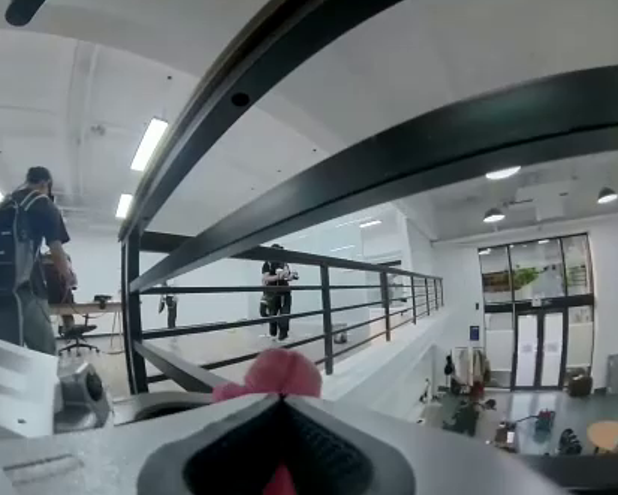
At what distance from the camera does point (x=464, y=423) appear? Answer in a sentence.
From where the picture was taken, point (x=464, y=423) is about 2.83 m away.
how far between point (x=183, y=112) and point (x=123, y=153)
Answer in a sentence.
The actual distance between point (x=183, y=112) and point (x=123, y=153) is close to 4.42 m.
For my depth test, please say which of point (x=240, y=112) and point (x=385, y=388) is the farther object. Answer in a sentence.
Measured from the camera, the farther of point (x=240, y=112) and point (x=385, y=388) is point (x=385, y=388).
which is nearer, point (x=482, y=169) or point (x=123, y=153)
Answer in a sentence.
Point (x=482, y=169) and point (x=123, y=153) differ in depth, and the closer of them is point (x=482, y=169).
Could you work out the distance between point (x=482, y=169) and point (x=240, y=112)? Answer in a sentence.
Measured point to point, point (x=482, y=169) and point (x=240, y=112) are 0.27 m apart.
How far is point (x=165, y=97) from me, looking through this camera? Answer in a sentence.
In this image, the depth of point (x=165, y=97) is roughly 2.55 m.
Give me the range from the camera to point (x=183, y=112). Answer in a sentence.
The camera sees point (x=183, y=112) at a depth of 0.29 m.
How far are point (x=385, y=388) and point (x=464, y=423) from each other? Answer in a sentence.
The 3D distance between point (x=385, y=388) and point (x=464, y=423) comes to 3.02 m.
